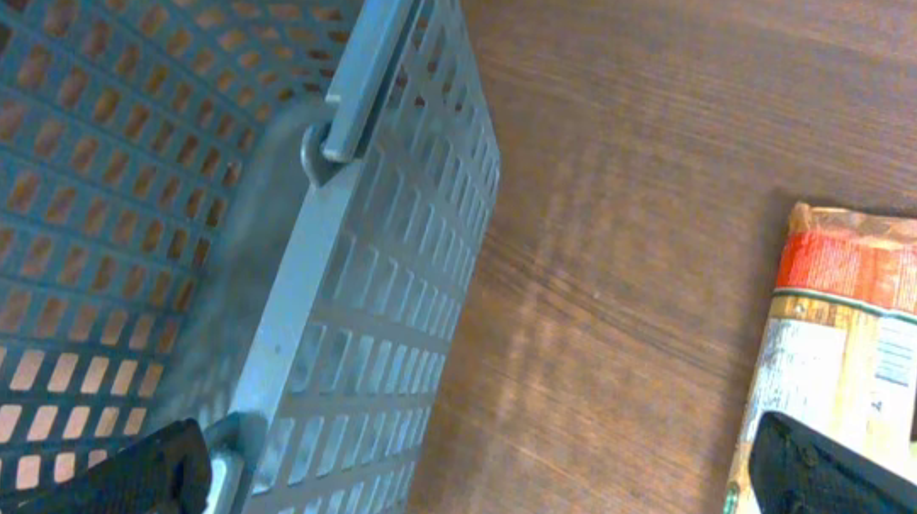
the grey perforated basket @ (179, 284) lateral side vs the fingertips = left
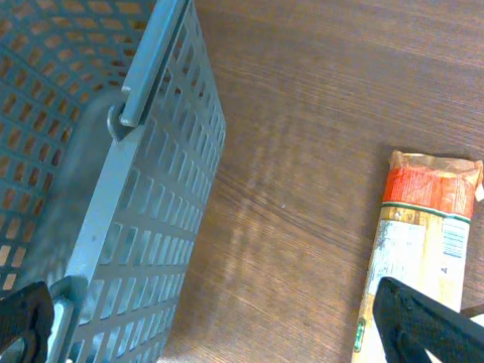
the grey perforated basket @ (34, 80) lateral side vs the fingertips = left
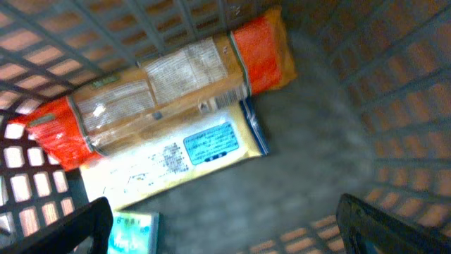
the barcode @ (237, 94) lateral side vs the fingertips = right
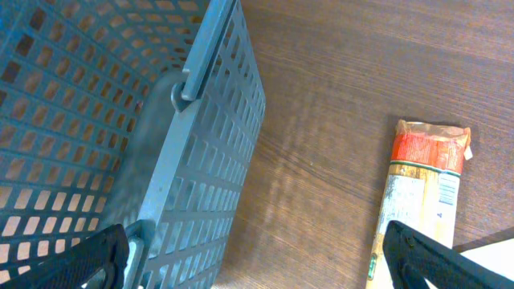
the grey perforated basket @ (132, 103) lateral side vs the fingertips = left
